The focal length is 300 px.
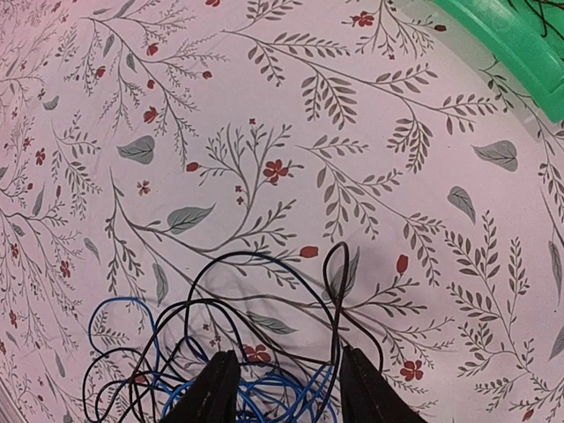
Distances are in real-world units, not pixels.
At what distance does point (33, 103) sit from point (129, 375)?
268mm

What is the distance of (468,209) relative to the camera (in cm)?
14.3

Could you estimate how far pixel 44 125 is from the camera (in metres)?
0.21

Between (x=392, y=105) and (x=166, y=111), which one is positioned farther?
(x=166, y=111)

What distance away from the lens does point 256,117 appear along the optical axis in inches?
6.61

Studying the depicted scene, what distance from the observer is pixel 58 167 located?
0.20 m

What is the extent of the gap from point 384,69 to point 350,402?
0.546 feet

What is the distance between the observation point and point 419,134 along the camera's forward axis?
151 mm

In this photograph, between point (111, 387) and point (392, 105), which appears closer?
point (392, 105)

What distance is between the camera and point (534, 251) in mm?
133

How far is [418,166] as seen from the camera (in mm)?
150

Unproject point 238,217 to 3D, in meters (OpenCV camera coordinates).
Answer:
(-0.025, 0.004, 0.166)

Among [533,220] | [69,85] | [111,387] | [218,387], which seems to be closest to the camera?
[218,387]

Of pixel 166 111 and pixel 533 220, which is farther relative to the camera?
pixel 166 111

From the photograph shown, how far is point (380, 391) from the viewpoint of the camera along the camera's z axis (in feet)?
0.21

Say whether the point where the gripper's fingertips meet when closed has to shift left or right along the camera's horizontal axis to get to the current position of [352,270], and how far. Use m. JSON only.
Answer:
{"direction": "right", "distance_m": 0.035}

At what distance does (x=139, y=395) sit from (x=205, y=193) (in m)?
0.16

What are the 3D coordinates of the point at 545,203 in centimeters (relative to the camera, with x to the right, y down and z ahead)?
(15.9, -0.4, 13.3)

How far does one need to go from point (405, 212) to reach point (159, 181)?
146 millimetres

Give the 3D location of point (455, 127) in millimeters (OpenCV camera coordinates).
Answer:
(97, -47, 147)

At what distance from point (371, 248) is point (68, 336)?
0.789ft

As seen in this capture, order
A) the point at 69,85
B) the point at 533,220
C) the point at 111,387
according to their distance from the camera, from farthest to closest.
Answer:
the point at 69,85
the point at 111,387
the point at 533,220

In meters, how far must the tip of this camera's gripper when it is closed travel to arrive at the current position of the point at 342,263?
0.07

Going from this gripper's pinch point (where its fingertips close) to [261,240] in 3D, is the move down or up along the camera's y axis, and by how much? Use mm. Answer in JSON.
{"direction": "up", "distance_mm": 36}

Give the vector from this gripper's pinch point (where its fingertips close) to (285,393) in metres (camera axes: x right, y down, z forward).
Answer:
(0.000, 0.056, 0.062)

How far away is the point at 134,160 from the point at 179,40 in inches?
3.63

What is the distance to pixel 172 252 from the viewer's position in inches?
6.80
